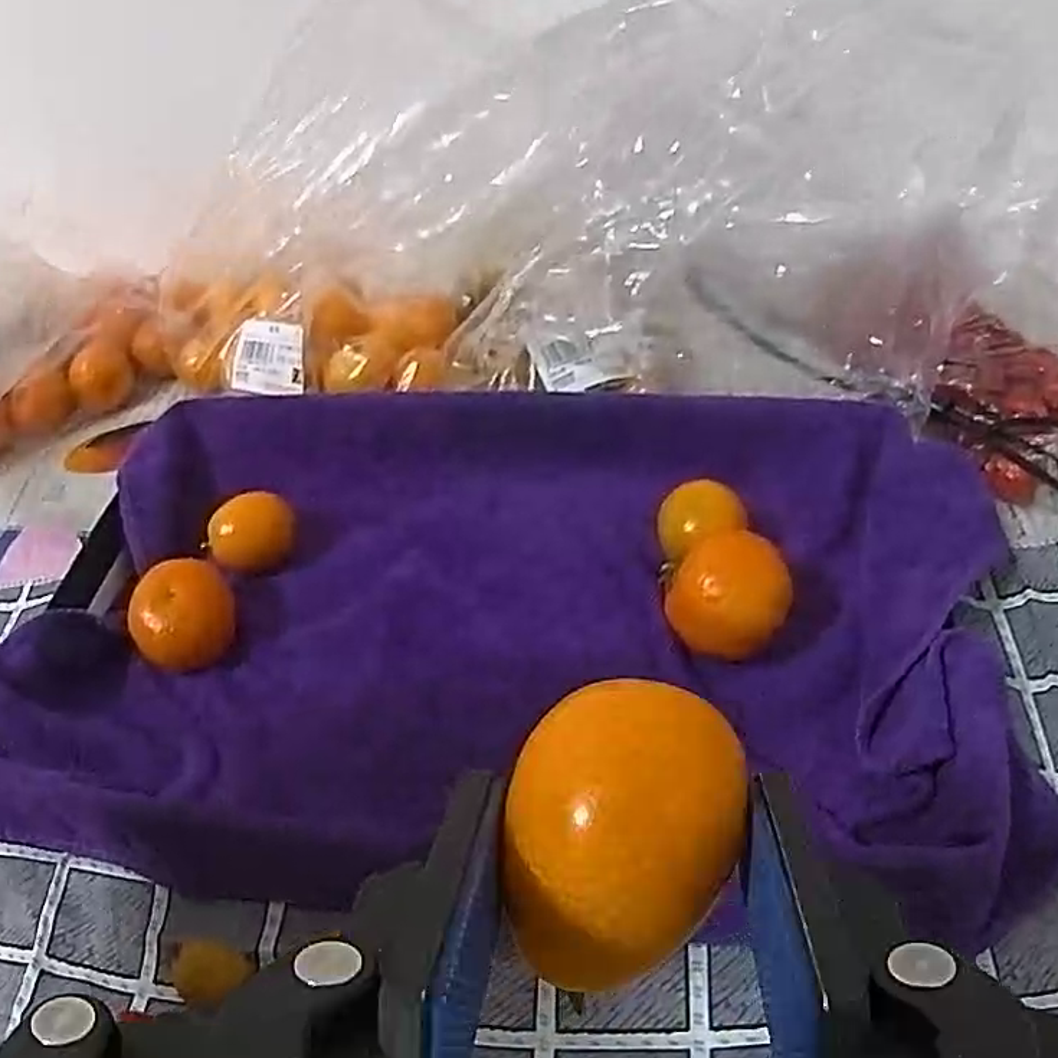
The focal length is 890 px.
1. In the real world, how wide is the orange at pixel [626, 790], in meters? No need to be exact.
0.03 meters
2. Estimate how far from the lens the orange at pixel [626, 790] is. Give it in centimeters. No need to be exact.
10 centimeters
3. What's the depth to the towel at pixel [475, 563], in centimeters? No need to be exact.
34 centimeters
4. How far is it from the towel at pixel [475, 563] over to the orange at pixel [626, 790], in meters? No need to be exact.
0.25 meters
